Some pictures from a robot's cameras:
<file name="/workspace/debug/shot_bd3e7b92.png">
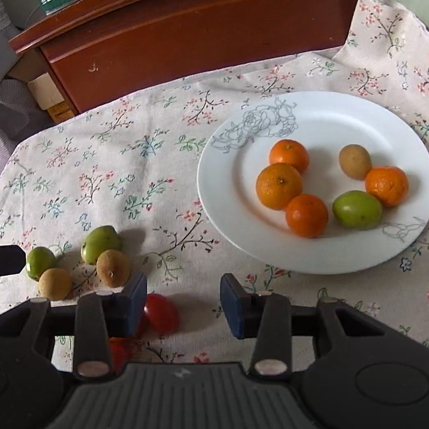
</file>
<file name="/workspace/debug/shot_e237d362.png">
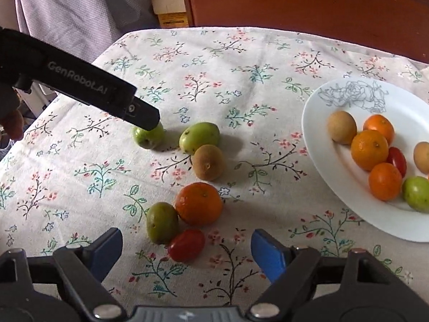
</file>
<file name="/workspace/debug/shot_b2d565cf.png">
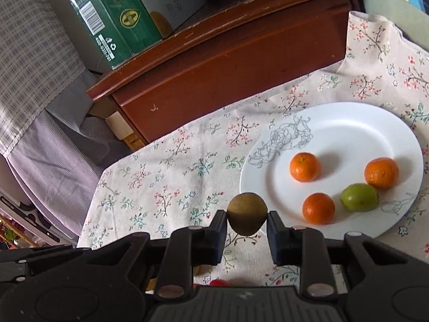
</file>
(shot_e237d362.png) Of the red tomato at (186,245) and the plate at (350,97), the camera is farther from the plate.
